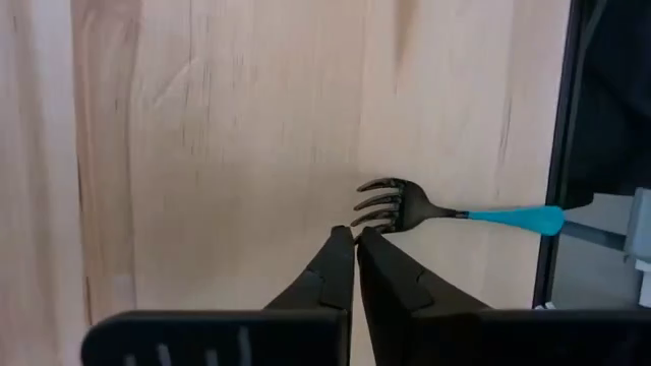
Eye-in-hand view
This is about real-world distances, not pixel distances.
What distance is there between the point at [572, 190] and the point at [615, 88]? The distance from the point at [572, 190] to the point at [615, 88] is 0.069 meters.
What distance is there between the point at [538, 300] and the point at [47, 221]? The distance from the point at [538, 300] to the point at [47, 221] is 0.244 meters.
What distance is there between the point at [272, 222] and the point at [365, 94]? The distance from the point at [272, 222] to the point at [365, 94] is 0.058 meters.
